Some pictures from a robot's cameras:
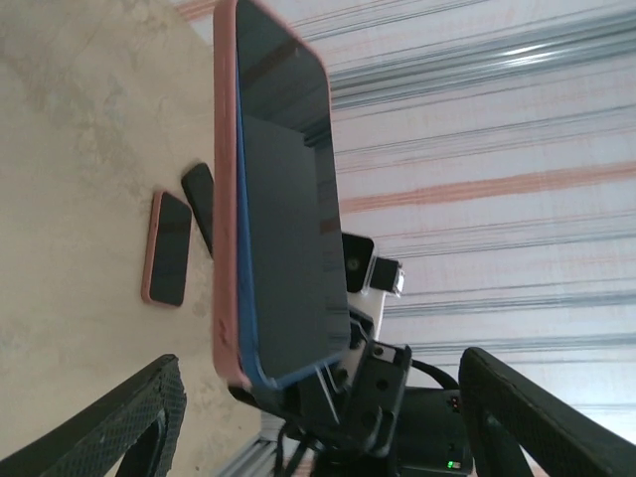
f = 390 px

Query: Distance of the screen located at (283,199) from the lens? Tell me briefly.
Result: 0.153 m.
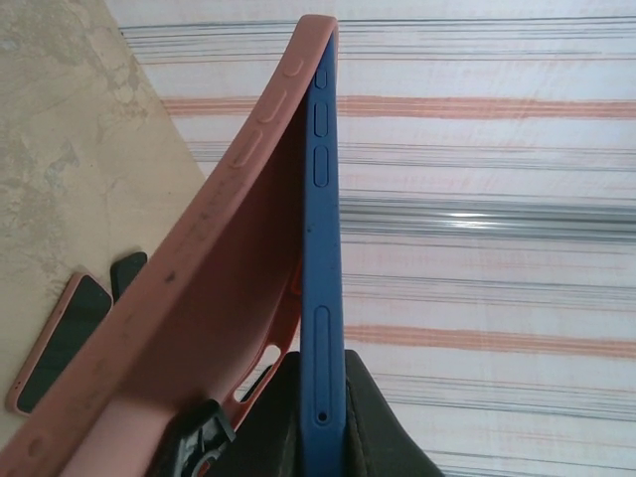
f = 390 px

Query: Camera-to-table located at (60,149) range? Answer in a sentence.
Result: The camera is 0.406 m from the table located at (60,149).
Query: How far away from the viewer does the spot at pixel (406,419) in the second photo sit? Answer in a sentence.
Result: I'd estimate 0.681 m.
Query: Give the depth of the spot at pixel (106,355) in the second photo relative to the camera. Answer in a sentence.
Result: It's about 0.069 m away.
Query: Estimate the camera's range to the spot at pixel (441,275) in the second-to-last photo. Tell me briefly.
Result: Looks like 0.756 m.
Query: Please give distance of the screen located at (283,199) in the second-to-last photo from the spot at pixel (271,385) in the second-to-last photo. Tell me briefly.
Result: About 0.069 m apart.
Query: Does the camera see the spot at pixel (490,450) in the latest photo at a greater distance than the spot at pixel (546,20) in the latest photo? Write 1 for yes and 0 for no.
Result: 1
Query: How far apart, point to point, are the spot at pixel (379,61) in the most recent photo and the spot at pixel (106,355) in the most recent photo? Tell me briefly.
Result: Somewhere around 0.527 m.
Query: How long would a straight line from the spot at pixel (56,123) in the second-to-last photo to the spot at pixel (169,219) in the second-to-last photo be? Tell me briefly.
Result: ~0.176 m
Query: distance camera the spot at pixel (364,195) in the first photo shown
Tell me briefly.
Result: About 0.813 m from the camera.
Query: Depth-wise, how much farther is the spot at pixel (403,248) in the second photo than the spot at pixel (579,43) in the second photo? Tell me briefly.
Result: Looks like 0.353 m.
